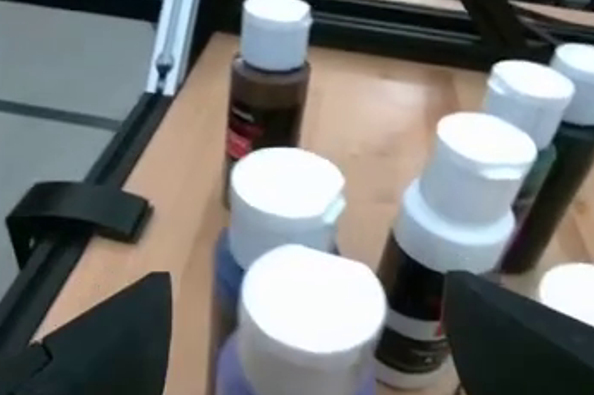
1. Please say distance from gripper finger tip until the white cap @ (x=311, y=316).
The fingertips are 1.2 centimeters from the white cap @ (x=311, y=316).
